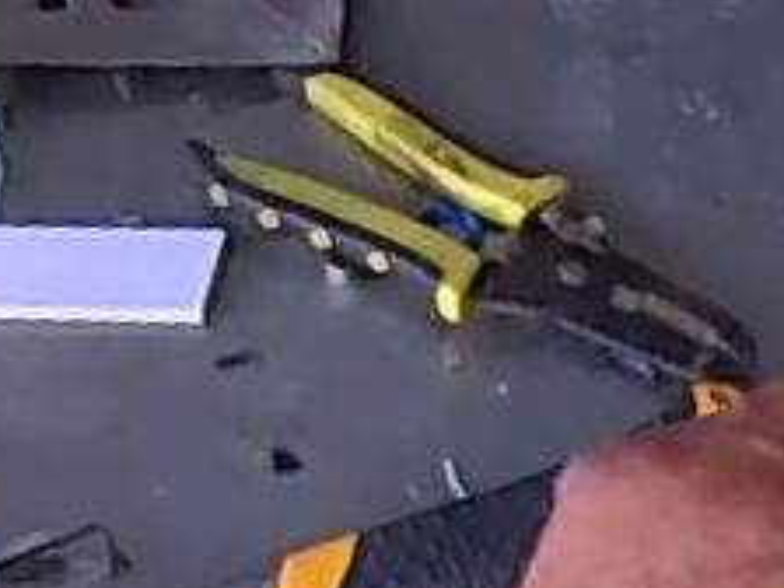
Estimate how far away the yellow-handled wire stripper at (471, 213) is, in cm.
60.1
